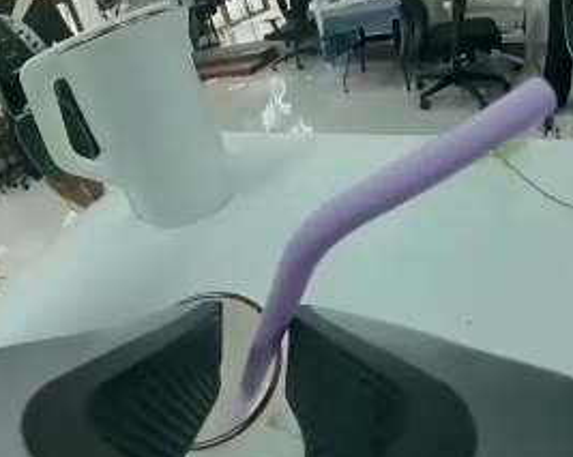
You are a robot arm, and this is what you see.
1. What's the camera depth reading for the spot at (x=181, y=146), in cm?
33.2
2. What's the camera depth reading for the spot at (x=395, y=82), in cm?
234.2
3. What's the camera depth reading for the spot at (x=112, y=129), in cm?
30.3
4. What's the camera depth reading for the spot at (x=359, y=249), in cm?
29.5
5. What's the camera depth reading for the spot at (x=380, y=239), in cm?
29.6
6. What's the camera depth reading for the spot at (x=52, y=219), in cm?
230.2
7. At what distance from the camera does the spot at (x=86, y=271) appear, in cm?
35.9
